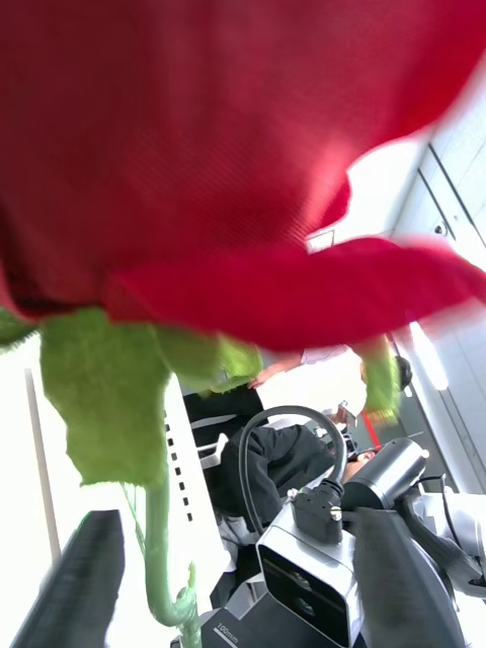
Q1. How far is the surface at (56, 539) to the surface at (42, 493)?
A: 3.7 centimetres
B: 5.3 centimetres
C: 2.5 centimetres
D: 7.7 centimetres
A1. B

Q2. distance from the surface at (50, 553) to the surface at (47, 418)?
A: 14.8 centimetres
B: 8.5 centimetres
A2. A

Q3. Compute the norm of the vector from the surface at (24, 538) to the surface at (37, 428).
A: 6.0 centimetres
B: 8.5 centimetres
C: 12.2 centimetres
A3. C

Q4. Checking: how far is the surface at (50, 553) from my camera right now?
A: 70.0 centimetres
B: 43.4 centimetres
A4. B

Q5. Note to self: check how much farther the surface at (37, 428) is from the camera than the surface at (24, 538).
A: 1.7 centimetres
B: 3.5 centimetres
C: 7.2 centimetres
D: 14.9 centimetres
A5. C

